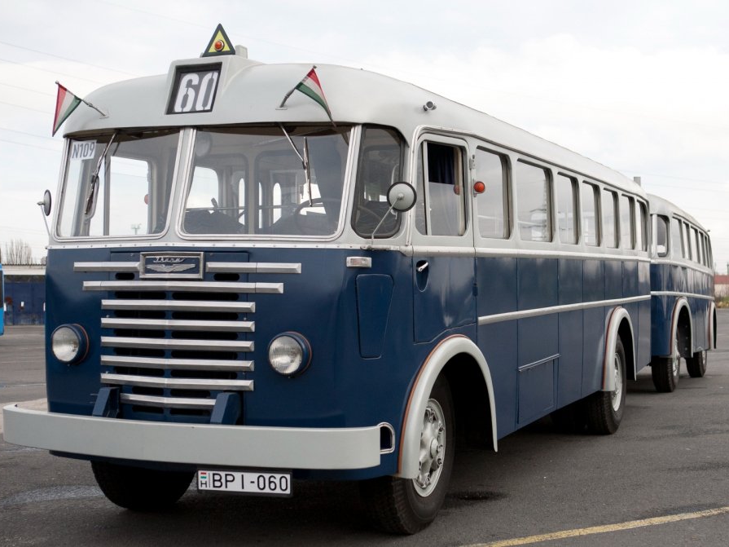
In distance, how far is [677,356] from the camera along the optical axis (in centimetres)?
1370

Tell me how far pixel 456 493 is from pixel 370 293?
2.39 metres

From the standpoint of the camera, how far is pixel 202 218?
5601 mm

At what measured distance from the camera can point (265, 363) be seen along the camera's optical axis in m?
5.23

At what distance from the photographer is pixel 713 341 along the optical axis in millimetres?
17431

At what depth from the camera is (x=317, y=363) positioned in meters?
5.20

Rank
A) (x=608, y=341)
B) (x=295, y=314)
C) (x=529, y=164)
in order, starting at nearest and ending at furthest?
(x=295, y=314), (x=529, y=164), (x=608, y=341)

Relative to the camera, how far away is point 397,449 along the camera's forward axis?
5408 mm

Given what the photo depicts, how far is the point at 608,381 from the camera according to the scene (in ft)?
31.0

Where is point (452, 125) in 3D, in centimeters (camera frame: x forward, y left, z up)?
(626, -58, 97)

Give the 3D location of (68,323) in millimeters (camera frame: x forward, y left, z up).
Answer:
(5799, 1765, -297)

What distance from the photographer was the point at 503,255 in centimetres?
696

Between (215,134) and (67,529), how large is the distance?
2.71 meters

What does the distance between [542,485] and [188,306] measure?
343 centimetres

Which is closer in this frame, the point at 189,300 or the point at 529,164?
the point at 189,300

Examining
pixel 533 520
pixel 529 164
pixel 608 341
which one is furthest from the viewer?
pixel 608 341

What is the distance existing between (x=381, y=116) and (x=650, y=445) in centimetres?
507

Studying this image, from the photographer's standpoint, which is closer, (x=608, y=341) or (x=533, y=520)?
(x=533, y=520)

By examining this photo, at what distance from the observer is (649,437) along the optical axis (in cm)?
955

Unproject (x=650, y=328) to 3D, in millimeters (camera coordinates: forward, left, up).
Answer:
(12359, -3754, -728)

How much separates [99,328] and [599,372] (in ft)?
17.7

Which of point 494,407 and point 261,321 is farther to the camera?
point 494,407

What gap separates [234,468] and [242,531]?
1096 millimetres
